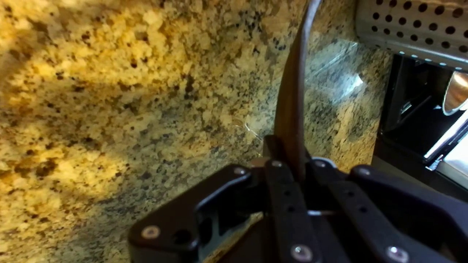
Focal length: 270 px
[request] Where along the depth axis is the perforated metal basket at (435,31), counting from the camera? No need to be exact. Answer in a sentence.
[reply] That's 260 millimetres.
